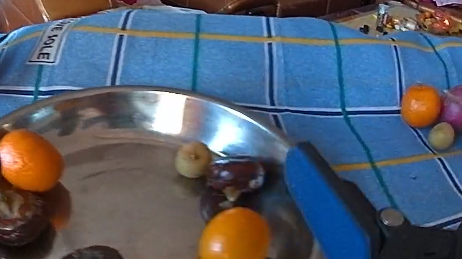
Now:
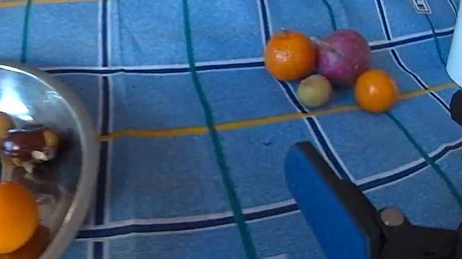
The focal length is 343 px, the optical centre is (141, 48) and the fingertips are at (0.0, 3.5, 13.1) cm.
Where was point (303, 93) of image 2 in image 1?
[434, 137]
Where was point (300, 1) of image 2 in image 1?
[424, 58]
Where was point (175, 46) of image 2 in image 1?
[330, 91]
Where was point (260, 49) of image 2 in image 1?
[396, 99]
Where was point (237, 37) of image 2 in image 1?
[378, 87]
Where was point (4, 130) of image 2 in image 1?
[207, 160]
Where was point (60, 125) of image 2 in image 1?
[266, 159]
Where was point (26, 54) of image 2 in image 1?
[196, 87]
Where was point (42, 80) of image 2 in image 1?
[244, 115]
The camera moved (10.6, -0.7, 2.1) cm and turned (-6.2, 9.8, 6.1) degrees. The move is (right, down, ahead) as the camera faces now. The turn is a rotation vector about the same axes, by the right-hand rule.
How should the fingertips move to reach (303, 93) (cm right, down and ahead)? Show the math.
Match in image 1: (434, 137)
Lens distortion: too large to triangulate
Depth ≈ 24.9 cm
Right of the camera ≈ 12.8 cm
Down from the camera ≈ 3.6 cm
Offset = (right, down, depth) - fingertips = (12.8, 3.6, 24.9) - (0.0, 3.5, 13.1) = (12.8, 0.1, 11.8) cm
Between the fingers? no
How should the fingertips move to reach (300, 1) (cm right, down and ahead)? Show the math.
Match in image 1: (424, 58)
Lens distortion: too large to triangulate
Depth ≈ 32.7 cm
Right of the camera ≈ 16.5 cm
Down from the camera ≈ -4.9 cm
Offset = (right, down, depth) - fingertips = (16.5, -4.9, 32.7) - (0.0, 3.5, 13.1) = (16.5, -8.4, 19.6) cm
Between the fingers? no
